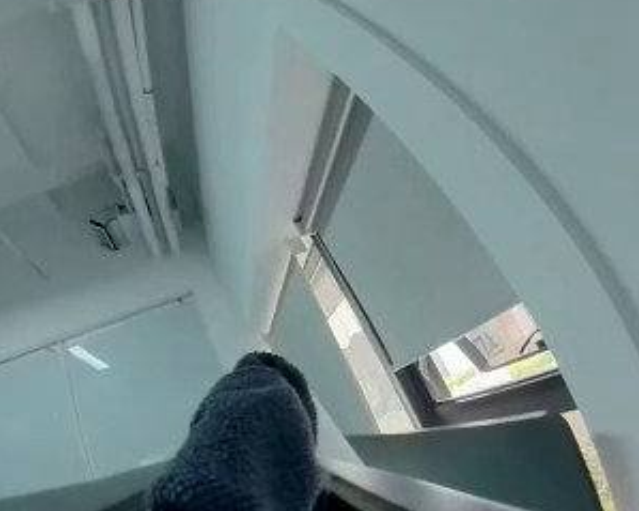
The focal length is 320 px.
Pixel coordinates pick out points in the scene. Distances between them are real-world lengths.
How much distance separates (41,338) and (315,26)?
3156 millimetres

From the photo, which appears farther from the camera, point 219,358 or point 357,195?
point 219,358

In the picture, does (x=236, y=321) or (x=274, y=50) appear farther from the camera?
(x=236, y=321)

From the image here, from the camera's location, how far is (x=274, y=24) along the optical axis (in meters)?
0.649

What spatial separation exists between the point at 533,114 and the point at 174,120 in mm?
2730

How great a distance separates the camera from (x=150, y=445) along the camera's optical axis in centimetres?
202.9

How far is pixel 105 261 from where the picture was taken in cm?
272.9

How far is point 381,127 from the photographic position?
0.832 meters

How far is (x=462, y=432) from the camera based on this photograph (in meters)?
0.394

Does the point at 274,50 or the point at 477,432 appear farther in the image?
the point at 274,50

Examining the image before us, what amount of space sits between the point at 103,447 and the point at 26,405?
0.827 metres

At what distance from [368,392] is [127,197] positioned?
237.8cm

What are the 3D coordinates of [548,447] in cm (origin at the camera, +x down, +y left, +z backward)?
(18.9, -24.8, -27.3)

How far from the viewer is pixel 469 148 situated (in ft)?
1.282

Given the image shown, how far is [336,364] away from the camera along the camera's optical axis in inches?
54.76

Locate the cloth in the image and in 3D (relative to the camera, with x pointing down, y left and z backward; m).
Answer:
(238,460), at (0.048, 0.018, -0.064)

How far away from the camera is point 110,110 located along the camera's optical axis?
1.524 m

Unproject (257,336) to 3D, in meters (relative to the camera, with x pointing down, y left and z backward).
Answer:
(0.685, 0.519, -2.626)
